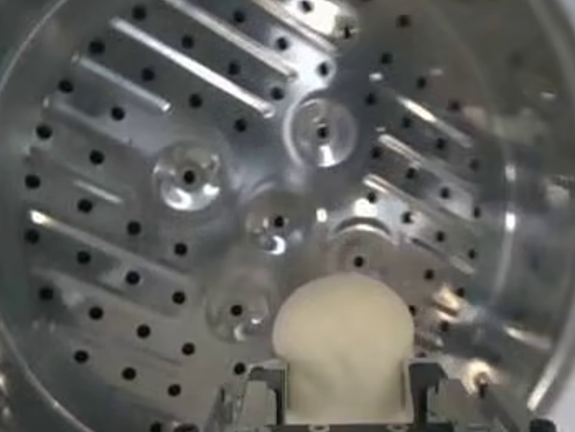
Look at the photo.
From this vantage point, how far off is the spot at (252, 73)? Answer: Around 0.276 m
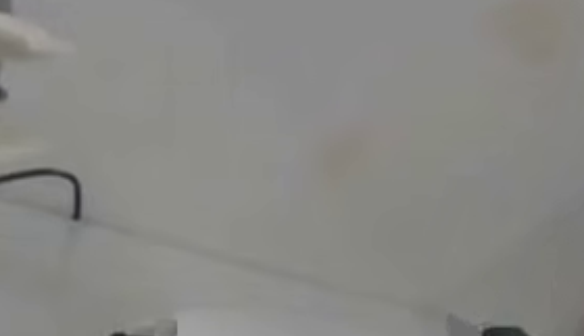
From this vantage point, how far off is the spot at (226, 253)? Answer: Around 0.730 m
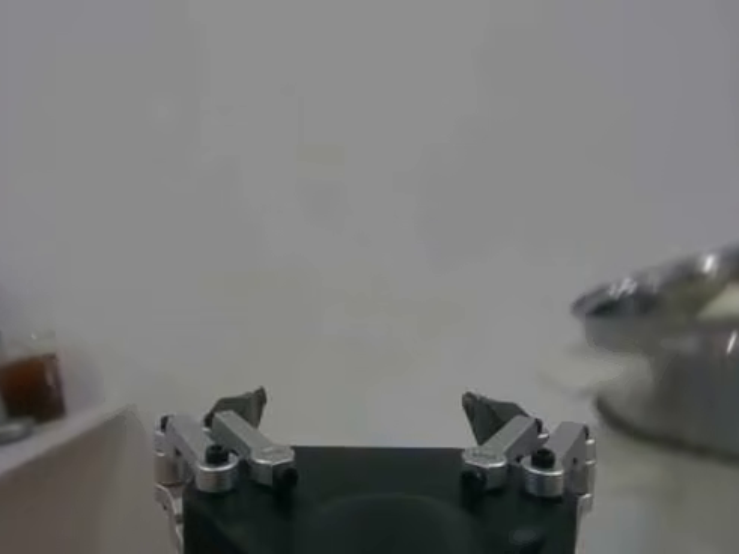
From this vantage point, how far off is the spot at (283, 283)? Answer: Around 0.665 m
